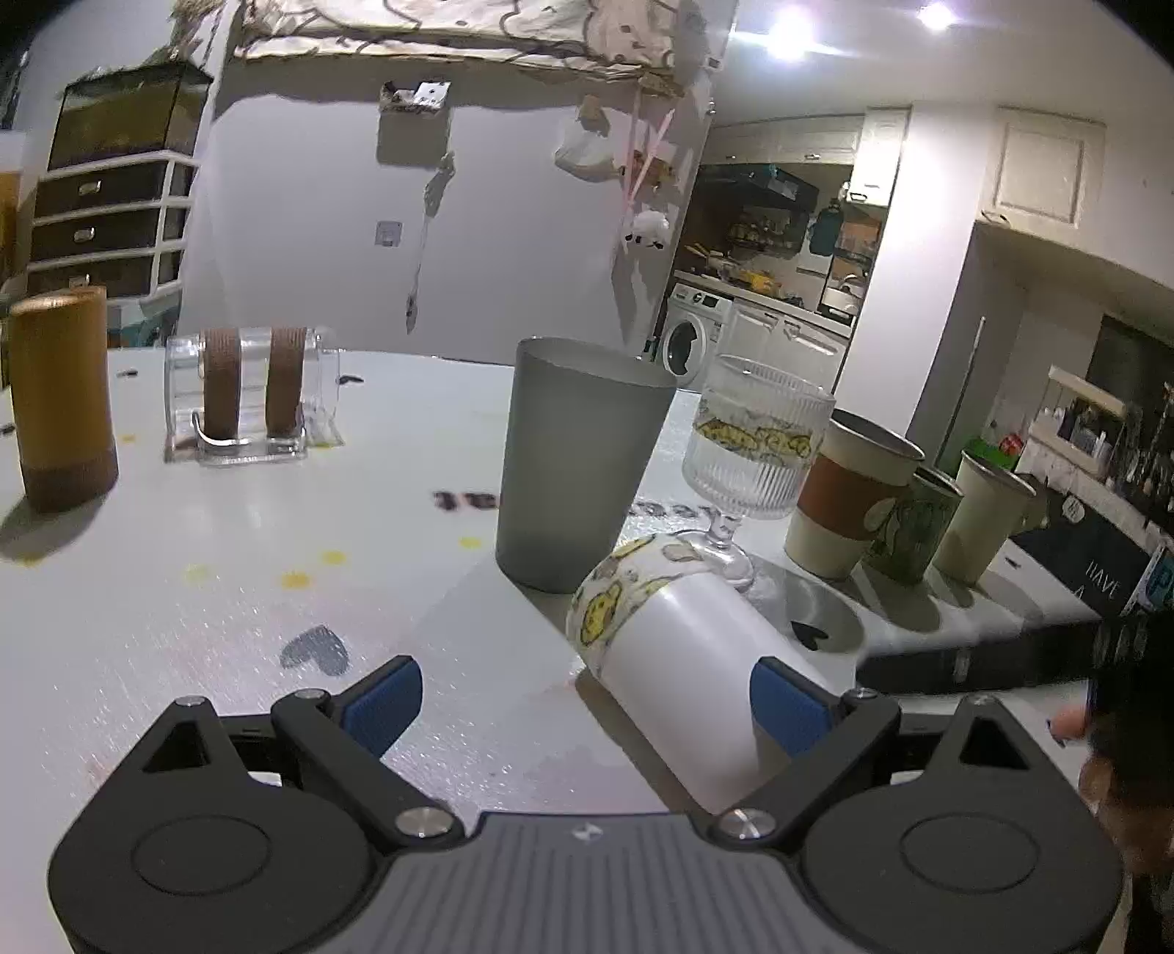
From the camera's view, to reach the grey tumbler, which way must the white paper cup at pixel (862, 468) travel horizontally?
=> Left
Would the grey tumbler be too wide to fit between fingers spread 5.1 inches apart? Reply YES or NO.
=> NO
